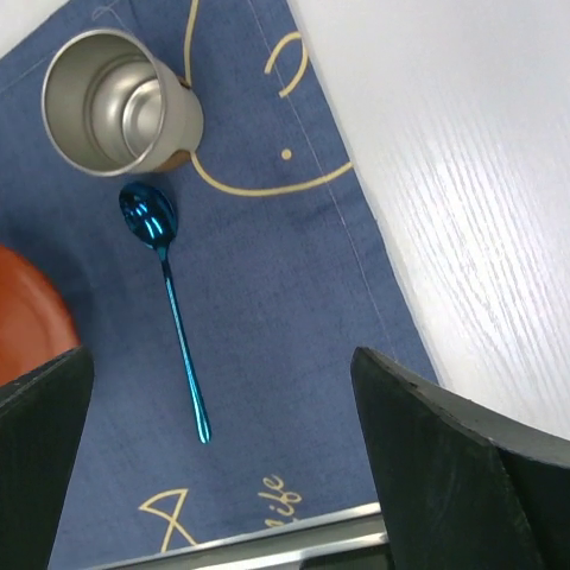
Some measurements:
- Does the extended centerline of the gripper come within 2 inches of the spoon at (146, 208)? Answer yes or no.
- no
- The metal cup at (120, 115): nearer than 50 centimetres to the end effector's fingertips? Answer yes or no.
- yes
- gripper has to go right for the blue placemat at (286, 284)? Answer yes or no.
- yes
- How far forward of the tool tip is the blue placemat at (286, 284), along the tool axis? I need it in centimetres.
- The blue placemat at (286, 284): 13.3 centimetres.
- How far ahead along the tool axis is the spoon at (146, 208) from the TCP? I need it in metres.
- Roughly 0.169 metres ahead of the tips.
